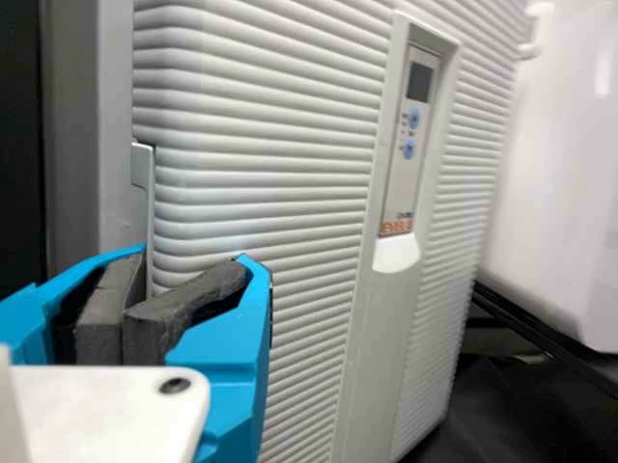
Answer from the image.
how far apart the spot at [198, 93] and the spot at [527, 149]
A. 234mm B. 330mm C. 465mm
B

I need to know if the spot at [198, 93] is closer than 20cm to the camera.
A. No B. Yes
B

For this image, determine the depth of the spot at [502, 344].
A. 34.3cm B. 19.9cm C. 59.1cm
C

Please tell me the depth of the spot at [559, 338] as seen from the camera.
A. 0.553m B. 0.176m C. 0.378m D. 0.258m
C

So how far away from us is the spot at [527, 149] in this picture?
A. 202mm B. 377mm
B

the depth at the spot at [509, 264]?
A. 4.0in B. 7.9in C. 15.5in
C

